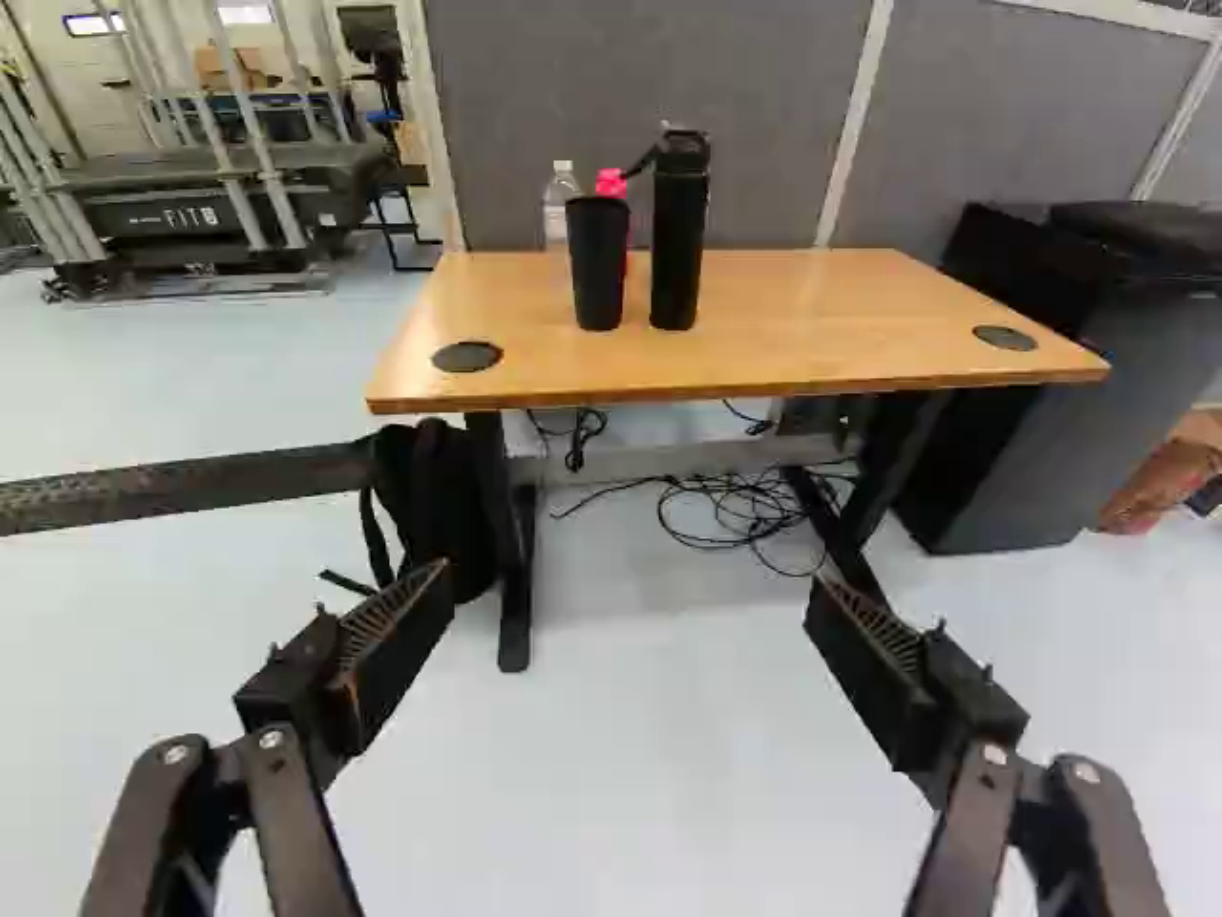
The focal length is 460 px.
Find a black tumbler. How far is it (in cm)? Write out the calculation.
Position in the image: (596, 268)
Edges: (571, 263), (625, 263)
Size in the image = 625 - 571 = 54 px
Actual size ~ 7.4 cm
Distance from the camera = focal length * actual size / size in the image = 460 * 7.4 / 54 = 63.0 cm
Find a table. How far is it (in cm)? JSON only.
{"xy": [802, 308], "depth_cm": 78.8}
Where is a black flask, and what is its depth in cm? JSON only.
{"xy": [678, 237], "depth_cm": 61.5}
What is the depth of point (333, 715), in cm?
11.4
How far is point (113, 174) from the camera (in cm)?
224.3
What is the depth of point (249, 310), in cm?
240.8
